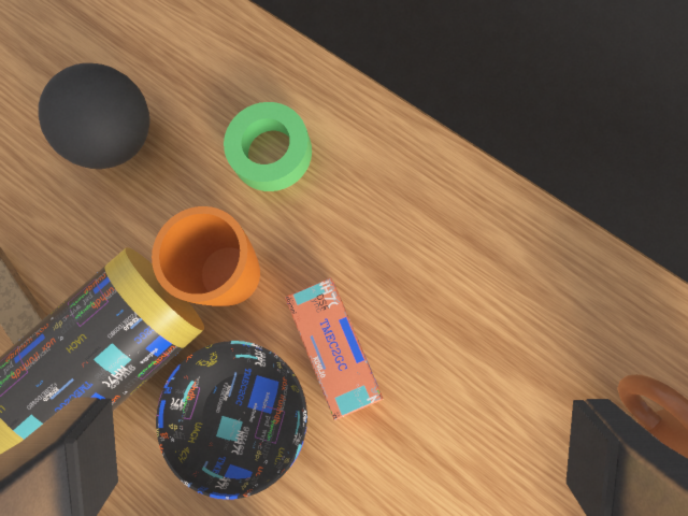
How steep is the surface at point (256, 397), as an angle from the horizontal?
0°.
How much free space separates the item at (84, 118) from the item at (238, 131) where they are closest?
2 inches.
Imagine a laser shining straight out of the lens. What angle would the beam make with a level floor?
76°.
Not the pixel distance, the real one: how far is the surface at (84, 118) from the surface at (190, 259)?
4 inches.
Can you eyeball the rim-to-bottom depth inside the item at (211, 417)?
1 inch.
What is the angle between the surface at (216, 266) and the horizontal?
0°.
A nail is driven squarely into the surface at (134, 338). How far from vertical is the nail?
37°.
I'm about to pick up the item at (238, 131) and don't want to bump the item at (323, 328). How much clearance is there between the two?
3 inches.
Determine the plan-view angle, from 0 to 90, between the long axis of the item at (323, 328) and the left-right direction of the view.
67°.
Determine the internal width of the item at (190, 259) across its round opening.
2 inches.
